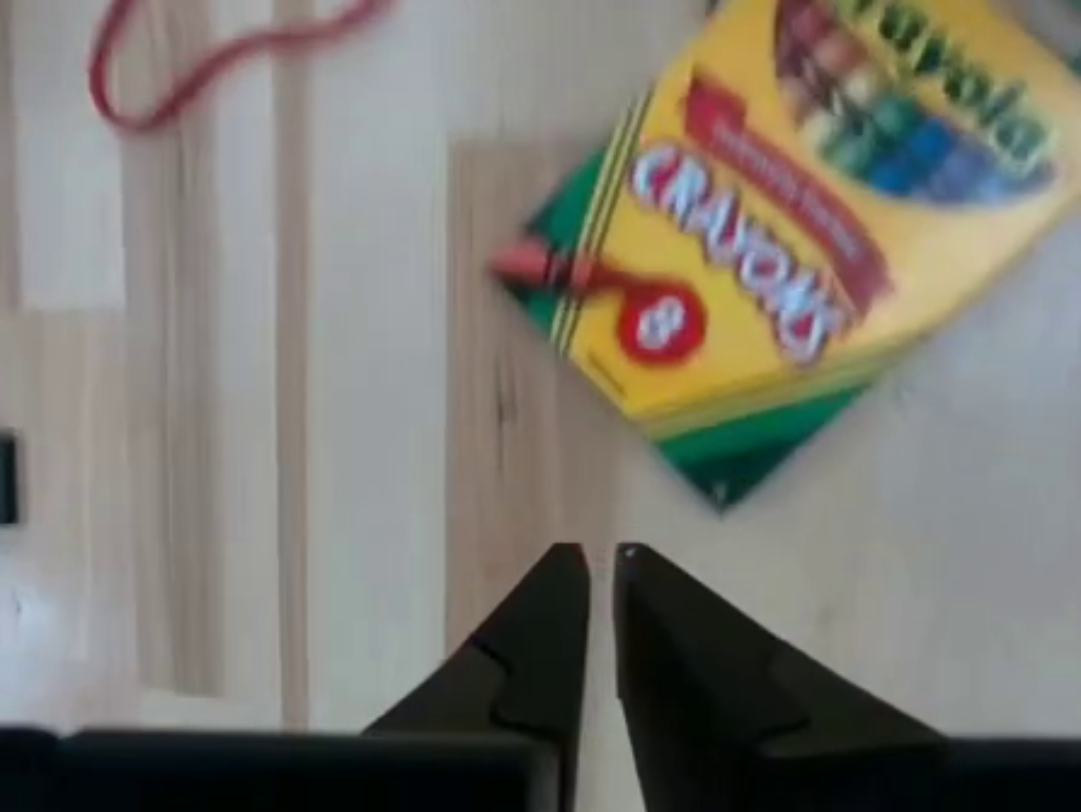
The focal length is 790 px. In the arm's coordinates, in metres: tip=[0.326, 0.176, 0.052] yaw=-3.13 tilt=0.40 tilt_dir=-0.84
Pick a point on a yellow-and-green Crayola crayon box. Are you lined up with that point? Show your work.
Yellow-and-green Crayola crayon box: at (866, 136)
Going straight down, the gripper lands at: (652, 509)
Gap right in the image ≈ 0.039 m
Gap up in the image ≈ 0.073 m
Image right, in the arm's axes = (cos(yaw), sin(yaw)) = (cos(-3.13), sin(-3.13)) = (-1.000, -0.012)
Image up, in the arm's axes = (-sin(yaw), cos(yaw)) = (0.012, -1.000)
Move = gap right · image right + gap up · image up = 0.039 · (-1.000, -0.012) + 0.073 · (0.012, -1.000) = (-0.038, -0.073) m
Target = tip + move = (0.326, 0.176) + (-0.038, -0.073) = (0.288, 0.103) m
Length of the move = √((-0.038)² + (-0.073)²) = 0.082 m
Lined up (within 0.02 m)? 0.082 ≥ 0.02, so no
